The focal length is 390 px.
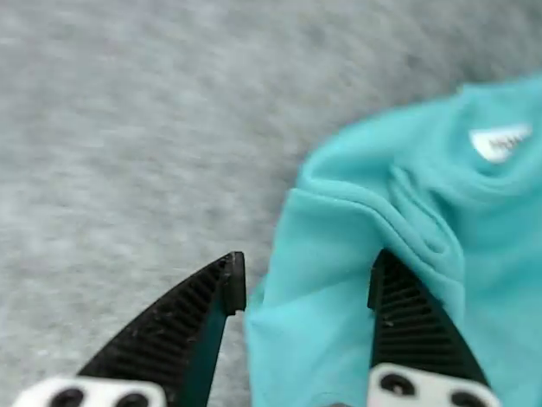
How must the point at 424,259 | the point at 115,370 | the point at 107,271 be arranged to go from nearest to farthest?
the point at 115,370, the point at 424,259, the point at 107,271

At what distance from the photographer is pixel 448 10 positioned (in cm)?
13.6

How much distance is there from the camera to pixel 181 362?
83 millimetres

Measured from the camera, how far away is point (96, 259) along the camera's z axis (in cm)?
15.2

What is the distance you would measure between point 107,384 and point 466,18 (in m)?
0.152

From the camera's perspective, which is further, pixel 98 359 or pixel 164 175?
pixel 164 175

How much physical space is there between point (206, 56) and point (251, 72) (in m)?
0.016

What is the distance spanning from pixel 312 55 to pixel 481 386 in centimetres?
10.9

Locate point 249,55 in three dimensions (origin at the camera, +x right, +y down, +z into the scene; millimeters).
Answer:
(-8, -51, 136)

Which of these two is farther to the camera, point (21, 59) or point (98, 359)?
point (21, 59)

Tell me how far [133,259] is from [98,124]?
53 millimetres

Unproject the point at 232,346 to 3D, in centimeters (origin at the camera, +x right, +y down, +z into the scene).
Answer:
(-1.6, 6.1, 16.7)

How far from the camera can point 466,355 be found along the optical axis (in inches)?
3.32

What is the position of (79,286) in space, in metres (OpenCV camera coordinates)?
(-0.076, 0.033, 0.155)

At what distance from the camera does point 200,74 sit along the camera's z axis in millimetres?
136

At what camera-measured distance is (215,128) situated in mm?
142

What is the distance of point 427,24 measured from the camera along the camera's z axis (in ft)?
0.449

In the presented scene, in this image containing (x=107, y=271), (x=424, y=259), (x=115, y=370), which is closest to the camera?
(x=115, y=370)

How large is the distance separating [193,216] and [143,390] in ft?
0.273

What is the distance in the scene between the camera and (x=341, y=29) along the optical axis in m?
0.135

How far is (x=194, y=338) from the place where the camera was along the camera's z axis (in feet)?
0.302

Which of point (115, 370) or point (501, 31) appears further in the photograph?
point (501, 31)
